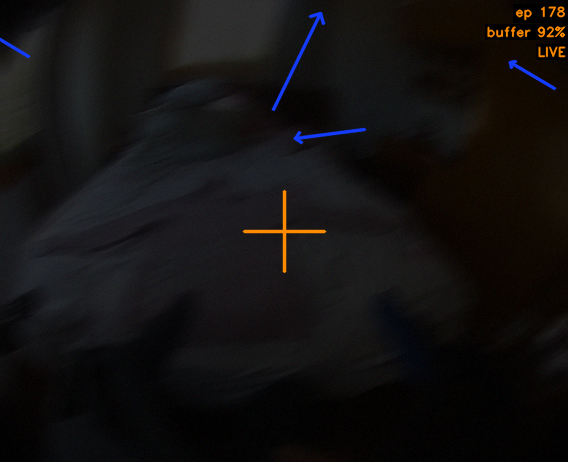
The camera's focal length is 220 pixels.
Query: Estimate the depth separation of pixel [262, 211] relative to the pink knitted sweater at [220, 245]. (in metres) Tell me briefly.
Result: 0.141 meters, approximately.
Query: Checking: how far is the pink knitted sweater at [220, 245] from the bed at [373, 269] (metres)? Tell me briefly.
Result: Looks like 0.440 meters.
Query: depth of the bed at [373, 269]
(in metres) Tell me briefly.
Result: It's 0.584 meters away.
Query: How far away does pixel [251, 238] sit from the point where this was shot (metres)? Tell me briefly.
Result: The camera is 0.630 meters from pixel [251, 238].
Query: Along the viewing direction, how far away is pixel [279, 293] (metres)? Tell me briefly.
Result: It's roughly 0.490 meters from the lens.
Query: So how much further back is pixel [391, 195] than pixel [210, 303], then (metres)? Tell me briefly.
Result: Roughly 1.837 meters farther from the camera.
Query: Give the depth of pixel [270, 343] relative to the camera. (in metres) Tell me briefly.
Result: About 0.429 meters from the camera.
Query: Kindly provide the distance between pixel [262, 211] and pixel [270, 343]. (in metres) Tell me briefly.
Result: Best guess: 0.438 meters.
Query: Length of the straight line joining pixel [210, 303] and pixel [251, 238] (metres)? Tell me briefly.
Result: About 0.240 meters, straight-line.
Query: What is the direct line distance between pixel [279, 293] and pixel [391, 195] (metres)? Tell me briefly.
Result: Estimated: 2.257 meters.
